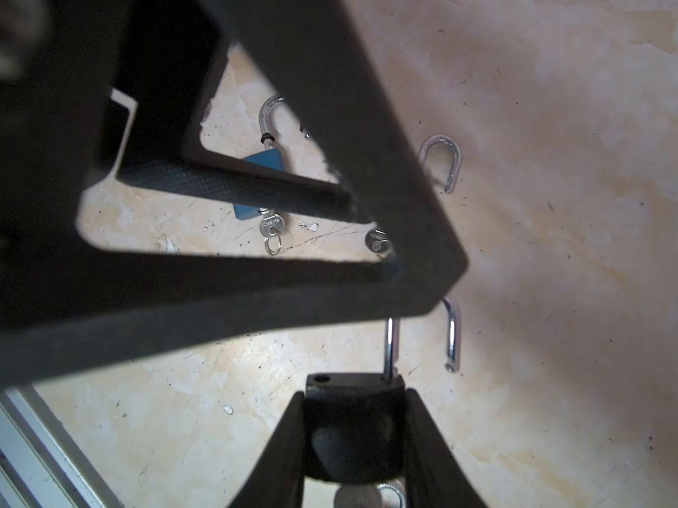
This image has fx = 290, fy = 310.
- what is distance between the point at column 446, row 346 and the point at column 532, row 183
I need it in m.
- About 0.123 metres, straight-line.
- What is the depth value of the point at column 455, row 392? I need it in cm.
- The depth is 19.3 centimetres.
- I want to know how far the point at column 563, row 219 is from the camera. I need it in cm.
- Estimated at 19.0 centimetres.
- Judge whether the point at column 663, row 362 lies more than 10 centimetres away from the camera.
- yes
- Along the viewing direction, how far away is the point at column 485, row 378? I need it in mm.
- The depth is 191 millimetres.
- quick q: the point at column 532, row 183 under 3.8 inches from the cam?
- no
